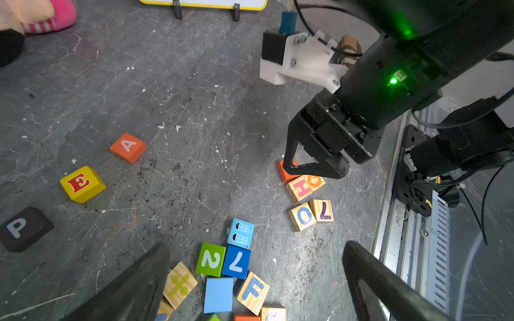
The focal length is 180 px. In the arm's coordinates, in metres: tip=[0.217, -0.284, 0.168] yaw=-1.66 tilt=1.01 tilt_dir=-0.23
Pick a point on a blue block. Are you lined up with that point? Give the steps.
Blue block: at (218, 288)
Spot straight below the gripper: (231, 259)
Gap right in the picture ≈ -0.014 m
Gap up in the picture ≈ -0.026 m
Picture right, in the arm's axes = (cos(yaw), sin(yaw)) = (cos(-1.66), sin(-1.66)) = (-0.089, -0.996)
Picture up, in the arm's axes = (-sin(yaw), cos(yaw)) = (0.996, -0.089)
Move = gap right × picture right + gap up × picture up = -0.014 × (-0.089, -0.996) + (-0.026) × (0.996, -0.089) = (-0.025, 0.016) m
Goal = tip + move = (0.217, -0.284) + (-0.025, 0.016) = (0.192, -0.268) m
Length of the move = √((-0.025)² + 0.016²) = 0.030 m
Lined up (within 0.02 m)? 0.030 ≥ 0.02, so no
